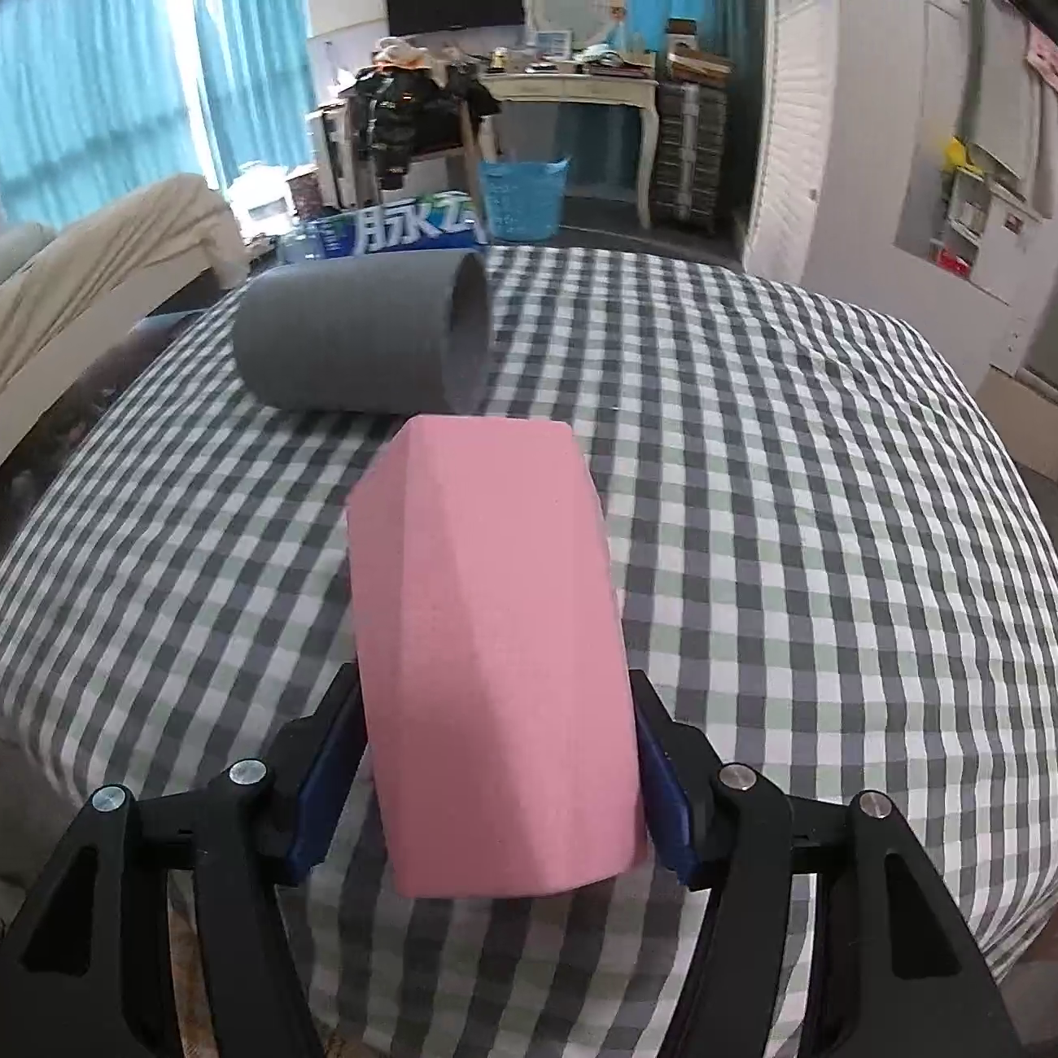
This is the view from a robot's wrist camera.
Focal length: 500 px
The distance between the camera and the pink cup at (487, 652) comes out to 8 cm.
To fit around the pink cup at (487, 652), the fingers should spread 5 cm.
The checked table at (780, 489) has a depth from the camera of 18 cm.
